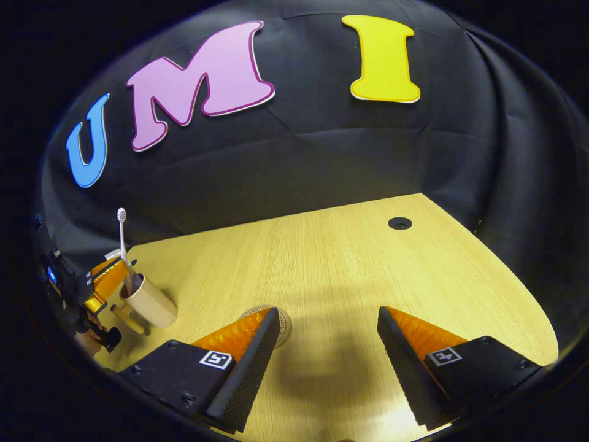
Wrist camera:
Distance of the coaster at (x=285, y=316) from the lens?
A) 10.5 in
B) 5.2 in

A

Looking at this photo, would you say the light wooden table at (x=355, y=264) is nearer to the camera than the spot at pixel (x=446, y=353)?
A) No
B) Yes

A

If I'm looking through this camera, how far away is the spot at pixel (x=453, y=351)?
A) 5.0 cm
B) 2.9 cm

A

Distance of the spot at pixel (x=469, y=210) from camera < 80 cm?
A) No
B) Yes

B

